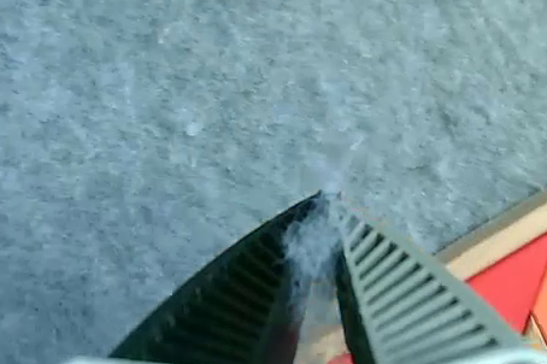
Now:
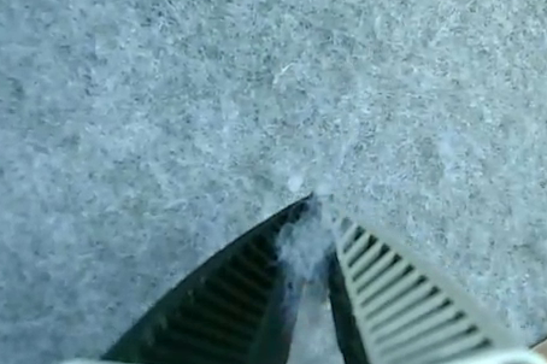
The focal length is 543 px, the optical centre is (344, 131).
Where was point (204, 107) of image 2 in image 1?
[102, 70]
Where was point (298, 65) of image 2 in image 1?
[180, 25]
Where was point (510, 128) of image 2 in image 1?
[390, 63]
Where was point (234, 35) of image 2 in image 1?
[119, 4]
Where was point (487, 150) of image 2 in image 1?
[370, 84]
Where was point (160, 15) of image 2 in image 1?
out of view
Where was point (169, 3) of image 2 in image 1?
out of view
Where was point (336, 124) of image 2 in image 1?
[224, 74]
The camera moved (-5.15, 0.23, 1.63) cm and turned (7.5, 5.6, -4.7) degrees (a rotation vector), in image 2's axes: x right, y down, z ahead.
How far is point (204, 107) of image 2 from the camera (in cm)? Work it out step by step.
In image 1: (102, 70)
Lens distortion: small
Without the rotation = (102, 70) rotated by (-7.5, -5.6, 4.7) degrees = (41, 117)
Disparity in x = 41 − 204 = -163 px
Pixels from centre = 41 − 344 = -303 px
Depth = (focal length × move right − pixels from centre × move ahead) ÷ disparity = (543 × (-5.15) − (-303) × 1.63) ÷ (-163) = (-2796.45 − (-493.89)) ÷ (-163) = -2302.56 ÷ (-163) = 14.1 cm
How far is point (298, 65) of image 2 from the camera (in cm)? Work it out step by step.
In image 1: (180, 25)
Lens distortion: small
Without the rotation = (180, 25) rotated by (-7.5, -5.6, 4.7) degrees = (130, 80)
Disparity in x = 130 − 298 = -168 px
Pixels from centre = 130 − 344 = -214 px
Depth = (focal length × move right − pixels from centre × move ahead) ÷ disparity = (543 × (-5.15) − (-214) × 1.63) ÷ (-168) = (-2796.45 − (-348.82)) ÷ (-168) = -2447.63 ÷ (-168) = 14.6 cm
